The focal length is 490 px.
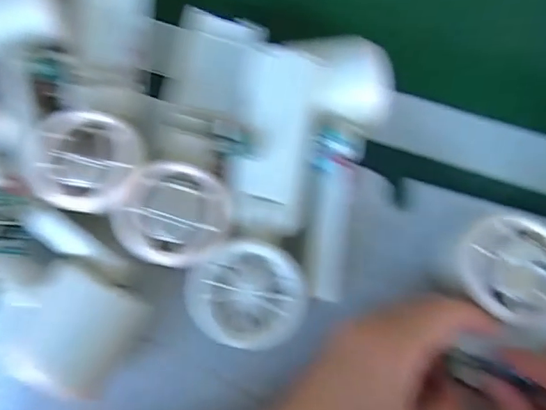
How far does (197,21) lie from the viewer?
1.009 feet

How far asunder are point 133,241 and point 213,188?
5.1cm

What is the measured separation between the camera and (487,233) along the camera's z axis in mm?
279

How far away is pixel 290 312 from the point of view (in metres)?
0.261

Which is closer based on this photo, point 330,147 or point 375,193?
point 330,147

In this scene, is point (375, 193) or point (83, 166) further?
point (375, 193)

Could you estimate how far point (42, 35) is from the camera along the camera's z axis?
29.2 centimetres

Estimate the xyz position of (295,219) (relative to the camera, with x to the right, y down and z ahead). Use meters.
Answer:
(0.012, 0.007, 0.283)

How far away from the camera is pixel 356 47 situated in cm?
30.0

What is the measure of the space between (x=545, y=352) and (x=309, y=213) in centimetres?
13.2

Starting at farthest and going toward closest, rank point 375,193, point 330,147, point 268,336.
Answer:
1. point 375,193
2. point 330,147
3. point 268,336

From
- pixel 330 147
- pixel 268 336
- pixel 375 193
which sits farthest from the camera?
pixel 375 193

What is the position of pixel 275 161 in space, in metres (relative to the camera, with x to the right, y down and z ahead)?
(0.000, -0.026, 0.282)

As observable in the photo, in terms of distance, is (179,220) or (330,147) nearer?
(179,220)

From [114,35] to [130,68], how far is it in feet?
0.089

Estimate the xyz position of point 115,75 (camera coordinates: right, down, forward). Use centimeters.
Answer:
(-10.2, -8.3, 30.2)

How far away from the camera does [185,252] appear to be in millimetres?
262

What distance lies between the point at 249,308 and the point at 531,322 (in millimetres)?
146

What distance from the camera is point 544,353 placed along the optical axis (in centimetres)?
26.3

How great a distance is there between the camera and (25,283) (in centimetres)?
26.0

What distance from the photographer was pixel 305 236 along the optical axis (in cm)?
28.3

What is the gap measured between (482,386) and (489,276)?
2.30 inches

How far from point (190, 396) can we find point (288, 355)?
6.8 cm
